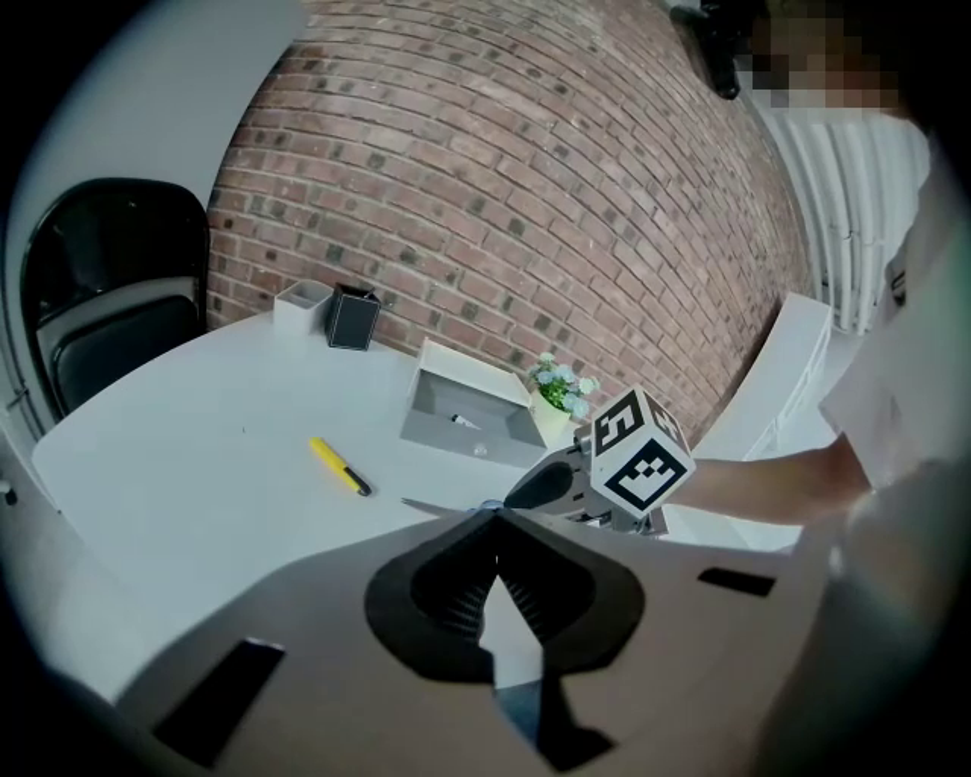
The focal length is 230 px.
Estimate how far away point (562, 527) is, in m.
0.084
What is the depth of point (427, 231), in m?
0.456
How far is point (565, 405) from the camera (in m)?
0.515
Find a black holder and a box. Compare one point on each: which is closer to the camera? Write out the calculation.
Black holder: at (352, 311), depth ≈ 40.8 cm
Box: at (466, 405), depth ≈ 46.9 cm
Compare the depths: 40.8 < 46.9
Closer to the camera: black holder
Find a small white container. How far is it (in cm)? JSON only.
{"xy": [298, 305], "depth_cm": 39.9}
